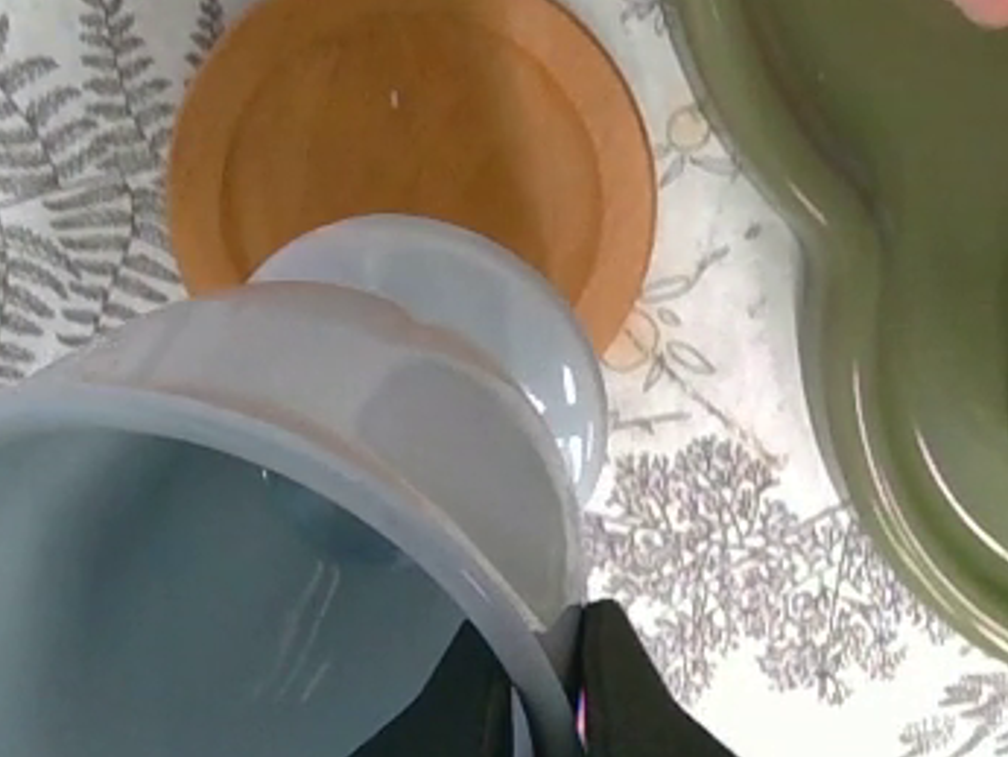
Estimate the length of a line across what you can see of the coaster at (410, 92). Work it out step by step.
Actual size ≈ 8.6 cm
Opposite edges: (183, 105), (652, 170)
Size in pixels = sqrt((652 - 183)^2 + (170 - 105)^2) = 473 px
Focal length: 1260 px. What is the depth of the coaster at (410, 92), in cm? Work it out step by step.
Depth = focal length * actual size / size in pixels = 1260 * 8.6 / 473 = 22.9 cm
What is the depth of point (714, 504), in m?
0.261
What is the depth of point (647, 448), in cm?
25.6
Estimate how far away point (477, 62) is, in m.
0.227
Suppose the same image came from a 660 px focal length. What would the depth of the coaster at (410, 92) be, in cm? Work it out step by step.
Depth = focal length * actual size / size in pixels = 660 * 8.6 / 473 = 12.0 cm
